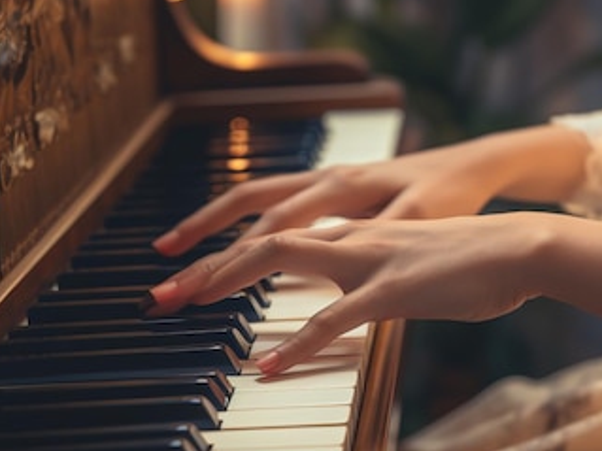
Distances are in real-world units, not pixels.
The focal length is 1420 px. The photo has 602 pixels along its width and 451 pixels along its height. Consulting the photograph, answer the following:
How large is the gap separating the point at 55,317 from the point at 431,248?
0.38 metres

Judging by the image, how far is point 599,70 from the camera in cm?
314

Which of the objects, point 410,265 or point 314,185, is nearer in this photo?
point 410,265

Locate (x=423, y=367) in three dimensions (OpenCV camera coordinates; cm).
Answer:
(29, 33, 332)

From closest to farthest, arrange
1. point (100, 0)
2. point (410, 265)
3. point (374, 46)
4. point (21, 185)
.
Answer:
point (410, 265) → point (21, 185) → point (100, 0) → point (374, 46)

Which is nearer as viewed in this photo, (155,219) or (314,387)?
(314,387)

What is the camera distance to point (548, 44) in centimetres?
349

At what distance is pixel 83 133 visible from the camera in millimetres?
1649

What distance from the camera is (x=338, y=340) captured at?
1287 millimetres

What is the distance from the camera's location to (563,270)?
3.84 feet

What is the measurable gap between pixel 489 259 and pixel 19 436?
397 millimetres

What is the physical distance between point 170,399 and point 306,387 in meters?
0.12

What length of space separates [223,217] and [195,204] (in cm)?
14

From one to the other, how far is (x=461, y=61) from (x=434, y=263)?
2225mm

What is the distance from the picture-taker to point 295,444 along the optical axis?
109 centimetres

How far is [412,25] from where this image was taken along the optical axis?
3.16 m

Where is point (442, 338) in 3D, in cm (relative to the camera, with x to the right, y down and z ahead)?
(31, 24, 306)

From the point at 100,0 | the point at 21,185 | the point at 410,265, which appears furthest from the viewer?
the point at 100,0

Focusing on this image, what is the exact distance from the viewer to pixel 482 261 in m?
1.16

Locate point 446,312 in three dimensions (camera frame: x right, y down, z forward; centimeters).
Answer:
(12, 7, 117)

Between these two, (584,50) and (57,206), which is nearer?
(57,206)

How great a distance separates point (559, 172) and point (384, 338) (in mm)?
413

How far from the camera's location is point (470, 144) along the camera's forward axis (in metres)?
1.62
